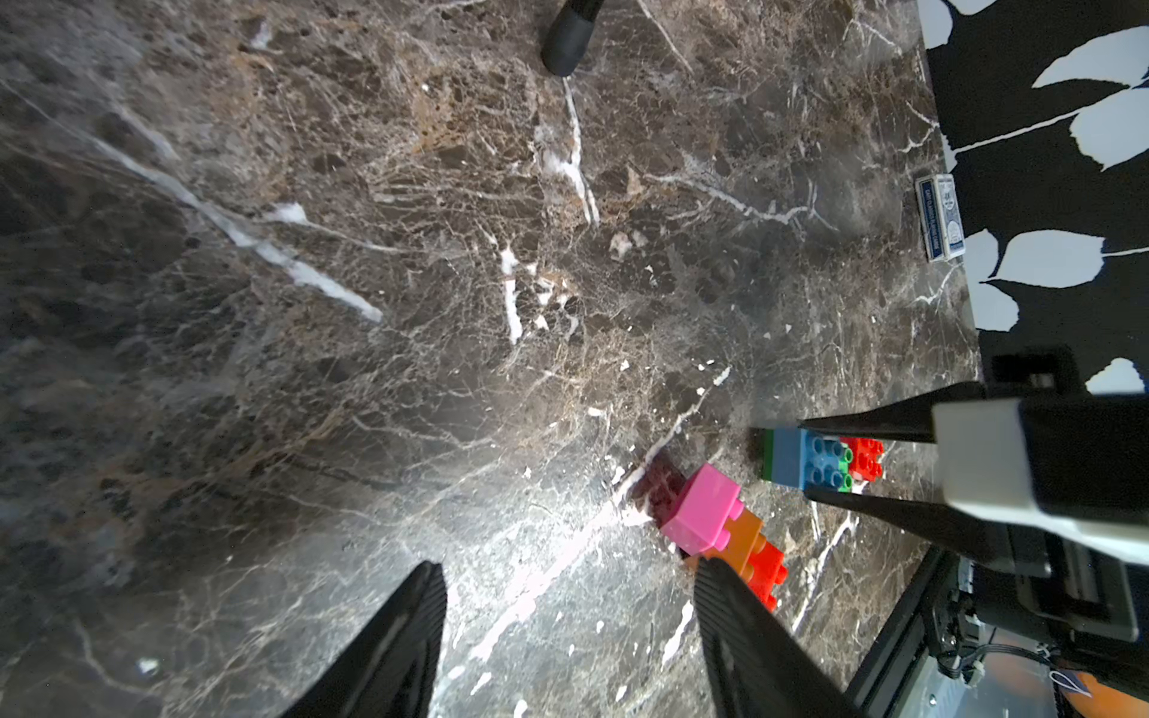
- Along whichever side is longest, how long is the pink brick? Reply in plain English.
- I make the pink brick about 3.9cm.
